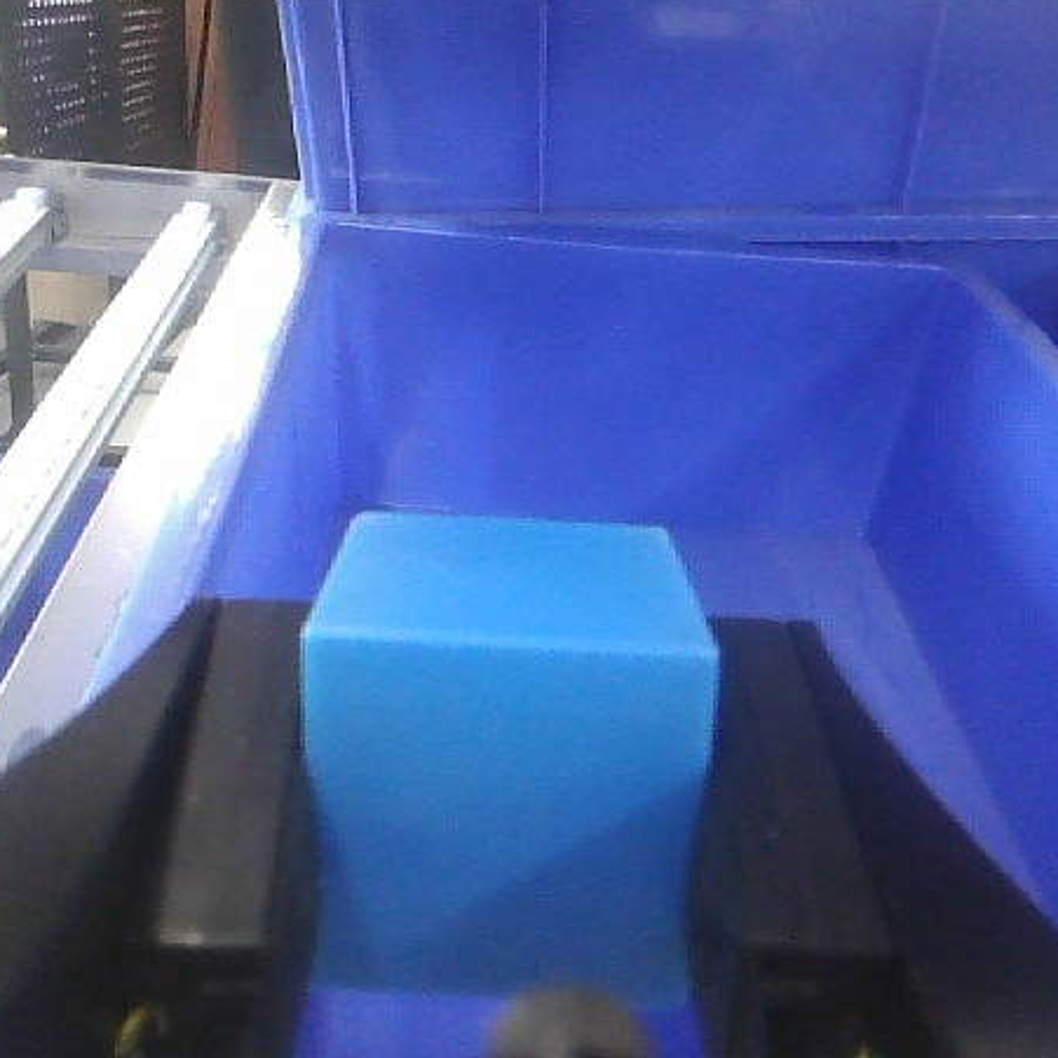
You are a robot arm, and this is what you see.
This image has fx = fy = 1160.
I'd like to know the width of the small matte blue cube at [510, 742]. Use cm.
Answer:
3.3 centimeters.
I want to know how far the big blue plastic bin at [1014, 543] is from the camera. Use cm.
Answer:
51.3 centimeters.
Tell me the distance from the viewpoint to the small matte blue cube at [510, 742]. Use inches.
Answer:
3.8 inches.
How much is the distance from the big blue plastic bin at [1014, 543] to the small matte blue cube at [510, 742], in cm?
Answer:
47.8 centimeters.
